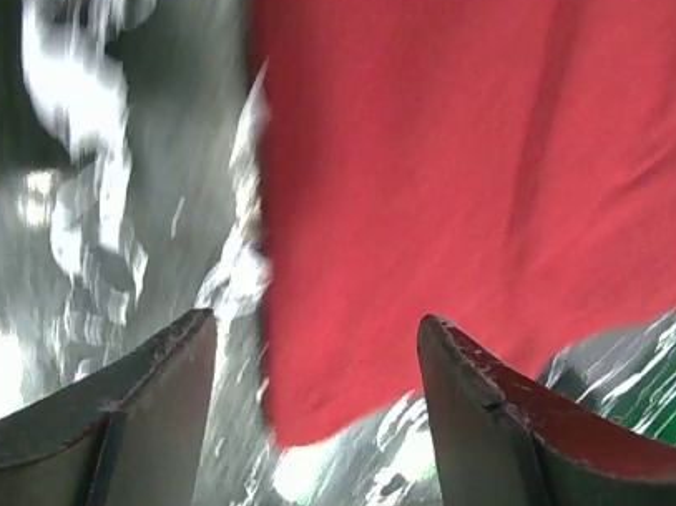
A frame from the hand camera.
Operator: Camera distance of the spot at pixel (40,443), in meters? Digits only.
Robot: 0.073
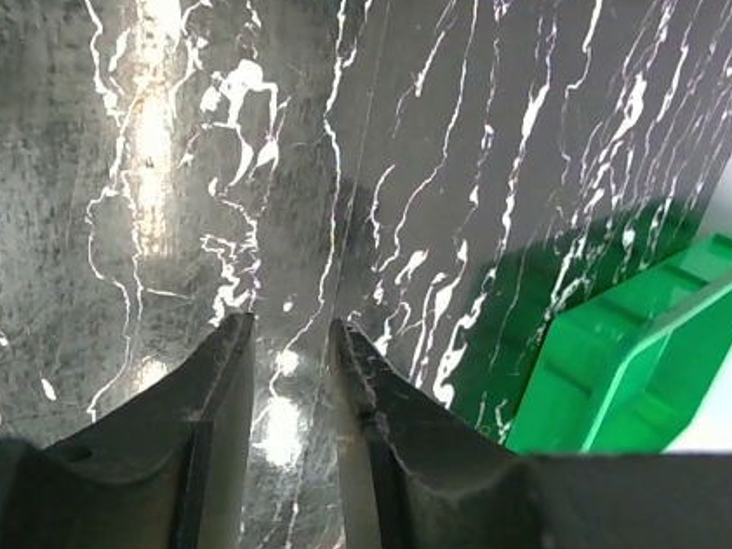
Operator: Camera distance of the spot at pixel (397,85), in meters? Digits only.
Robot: 0.269
